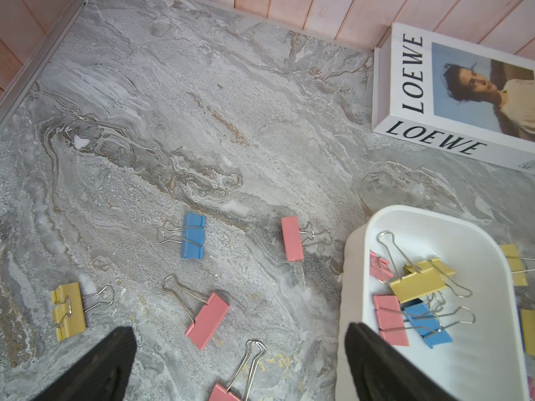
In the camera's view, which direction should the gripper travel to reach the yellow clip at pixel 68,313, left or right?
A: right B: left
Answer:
B
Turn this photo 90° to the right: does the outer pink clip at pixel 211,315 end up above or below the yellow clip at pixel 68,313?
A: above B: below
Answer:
B
